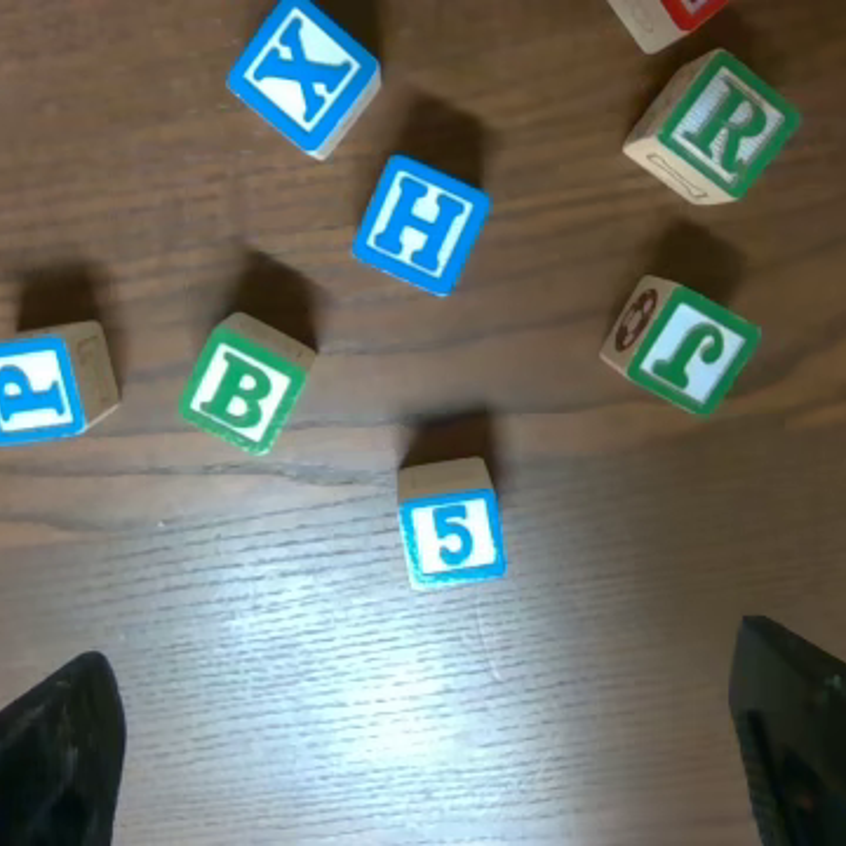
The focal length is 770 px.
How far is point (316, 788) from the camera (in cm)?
29.5
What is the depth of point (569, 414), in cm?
25.6
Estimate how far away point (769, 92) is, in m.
0.202
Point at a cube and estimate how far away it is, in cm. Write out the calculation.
Location: (41, 374)
Endpoints: (32, 331), (56, 437)
Size in pixels = √((56 - 32)² + (437 - 331)²) = 109 px
True size ≈ 3.1 cm
Distance = focal length · true size / size in pixels = 770 · 3.1 / 109 = 21.9 cm
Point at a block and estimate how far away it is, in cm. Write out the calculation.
Location: (715, 130)
Endpoints: (662, 92), (762, 169)
Size in pixels = √((762 - 662)² + (169 - 92)²) = 126 px
True size ≈ 3.5 cm
Distance = focal length · true size / size in pixels = 770 · 3.5 / 126 = 21.4 cm
